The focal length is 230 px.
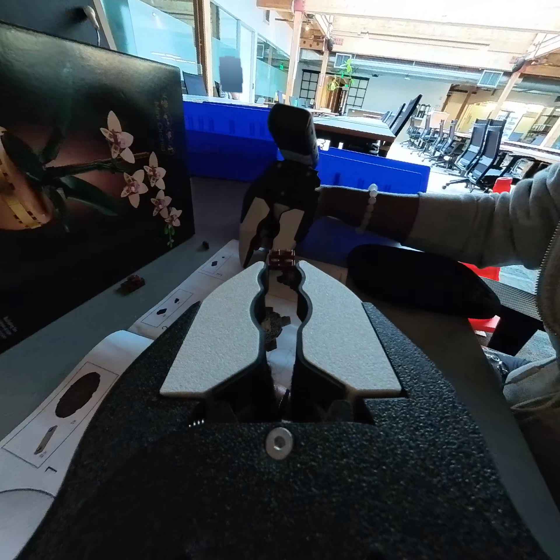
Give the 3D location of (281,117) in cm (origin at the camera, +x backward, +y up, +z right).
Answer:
(-22.9, 15.9, 0.2)

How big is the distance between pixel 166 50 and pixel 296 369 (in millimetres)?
5858

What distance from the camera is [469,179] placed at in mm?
3348

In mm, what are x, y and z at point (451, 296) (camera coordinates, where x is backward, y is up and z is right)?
(-276, -20, 201)

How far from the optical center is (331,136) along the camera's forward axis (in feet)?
5.458

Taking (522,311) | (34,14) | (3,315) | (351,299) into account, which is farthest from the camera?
(522,311)

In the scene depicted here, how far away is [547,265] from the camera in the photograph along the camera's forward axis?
0.212 m

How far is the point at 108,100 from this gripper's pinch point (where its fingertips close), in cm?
19.8

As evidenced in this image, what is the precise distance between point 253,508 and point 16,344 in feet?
0.798

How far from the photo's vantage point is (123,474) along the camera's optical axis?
4.6cm

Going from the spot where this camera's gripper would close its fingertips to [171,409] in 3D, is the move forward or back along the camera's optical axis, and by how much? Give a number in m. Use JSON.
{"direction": "back", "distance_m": 0.084}

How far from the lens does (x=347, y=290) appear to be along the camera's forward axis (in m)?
0.102

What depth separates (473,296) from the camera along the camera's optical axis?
11.06 inches

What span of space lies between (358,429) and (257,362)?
0.106ft

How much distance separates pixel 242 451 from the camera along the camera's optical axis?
0.159 feet

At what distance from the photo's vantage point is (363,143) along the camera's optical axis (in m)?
1.767

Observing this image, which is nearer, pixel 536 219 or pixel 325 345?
pixel 325 345

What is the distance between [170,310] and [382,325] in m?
0.204

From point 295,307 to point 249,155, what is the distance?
467 mm

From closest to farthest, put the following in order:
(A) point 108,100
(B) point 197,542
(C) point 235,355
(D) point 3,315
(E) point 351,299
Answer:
(B) point 197,542, (C) point 235,355, (E) point 351,299, (D) point 3,315, (A) point 108,100

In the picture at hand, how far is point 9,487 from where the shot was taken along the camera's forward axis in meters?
0.120

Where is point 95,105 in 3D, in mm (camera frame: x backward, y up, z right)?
(-181, 134, -142)

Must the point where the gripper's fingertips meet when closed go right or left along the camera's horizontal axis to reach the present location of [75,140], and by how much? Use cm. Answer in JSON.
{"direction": "left", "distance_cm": 15.3}

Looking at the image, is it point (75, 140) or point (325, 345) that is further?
point (75, 140)

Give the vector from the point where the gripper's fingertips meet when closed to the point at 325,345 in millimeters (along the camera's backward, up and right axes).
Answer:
(68, -30, 15)

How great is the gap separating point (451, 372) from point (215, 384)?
0.763 feet
